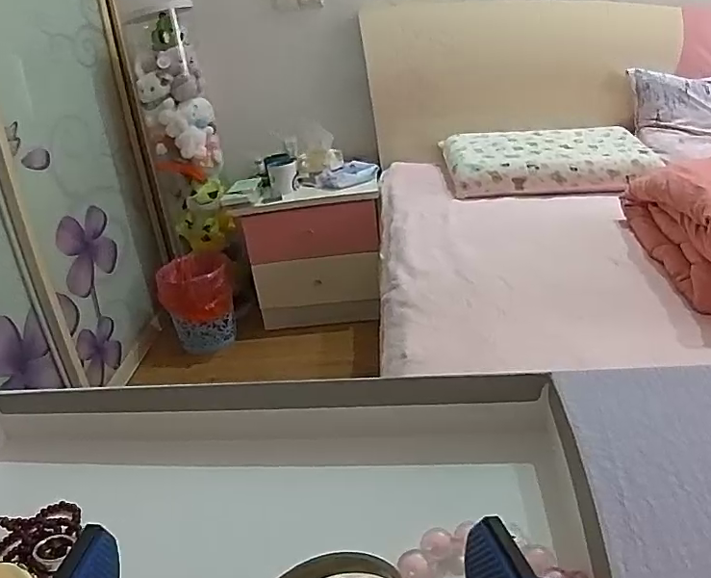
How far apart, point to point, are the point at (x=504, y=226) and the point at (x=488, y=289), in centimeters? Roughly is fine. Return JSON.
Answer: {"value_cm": 35}
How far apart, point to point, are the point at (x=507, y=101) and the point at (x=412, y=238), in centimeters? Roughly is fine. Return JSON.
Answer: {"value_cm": 84}
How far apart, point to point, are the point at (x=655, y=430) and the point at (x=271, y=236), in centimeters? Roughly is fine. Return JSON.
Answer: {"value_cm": 171}
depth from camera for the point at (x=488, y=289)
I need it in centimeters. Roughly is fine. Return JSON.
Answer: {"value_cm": 114}
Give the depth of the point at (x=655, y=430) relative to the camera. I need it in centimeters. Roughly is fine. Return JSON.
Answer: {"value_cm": 27}
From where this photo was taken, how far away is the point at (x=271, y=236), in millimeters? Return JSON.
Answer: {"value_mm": 1912}
